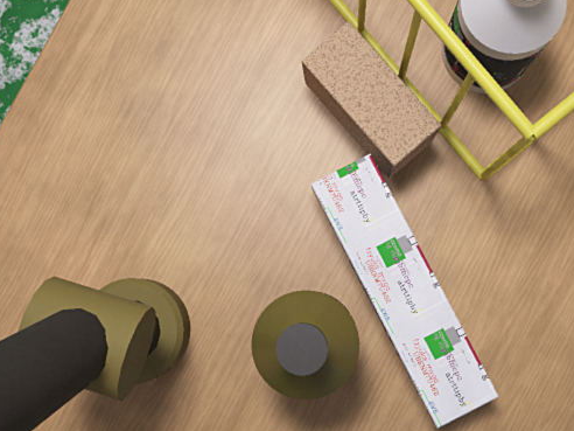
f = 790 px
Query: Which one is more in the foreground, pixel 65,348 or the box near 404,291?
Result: pixel 65,348
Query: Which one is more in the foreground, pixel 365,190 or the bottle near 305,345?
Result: the bottle near 305,345
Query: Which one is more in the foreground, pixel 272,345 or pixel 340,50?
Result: pixel 272,345
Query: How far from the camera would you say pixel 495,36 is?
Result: ~50.5 centimeters
